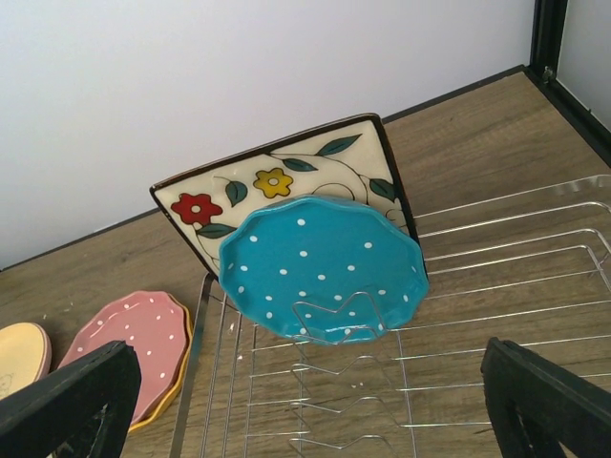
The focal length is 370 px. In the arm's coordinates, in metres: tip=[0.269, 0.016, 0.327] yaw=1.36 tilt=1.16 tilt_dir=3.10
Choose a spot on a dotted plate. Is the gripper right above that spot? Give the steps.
Dotted plate: pixel (319, 269)
Spot straight below the gripper: below the image
Error right in the image ≈ -0.068 m
Error up in the image ≈ 0.165 m
Image right, in the arm's axes = (cos(yaw), sin(yaw)) = (cos(1.36), sin(1.36)) = (0.209, 0.978)
Image up, in the arm's axes = (-sin(yaw), cos(yaw)) = (-0.978, 0.209)
Move = error right × image right + error up × image up = -0.068 × (0.209, 0.978) + 0.165 × (-0.978, 0.209) = (-0.176, -0.032) m
Target = tip + move = (0.269, 0.016) + (-0.176, -0.032) = (0.093, -0.016) m
Length of the move = √((-0.176)² + (-0.032)²) = 0.179 m
Lined up (within 0.02 m)? 0.179 ≥ 0.02, so no
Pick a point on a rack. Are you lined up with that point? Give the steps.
Rack: pixel (516, 264)
Spot straight below the gripper: below the image
Error right in the image ≈ 0.118 m
Error up in the image ≈ 0.192 m
Image right, in the arm's axes = (cos(yaw), sin(yaw)) = (cos(1.36), sin(1.36)) = (0.209, 0.978)
Image up, in the arm's axes = (-sin(yaw), cos(yaw)) = (-0.978, 0.209)
Move = error right × image right + error up × image up = 0.118 × (0.209, 0.978) + 0.192 × (-0.978, 0.209) = (-0.163, 0.156) m
Target = tip + move = (0.269, 0.016) + (-0.163, 0.156) = (0.106, 0.172) m
Length of the move = √((-0.163)² + 0.156²) = 0.226 m
Lined up (within 0.02 m)? 0.226 ≥ 0.02, so no
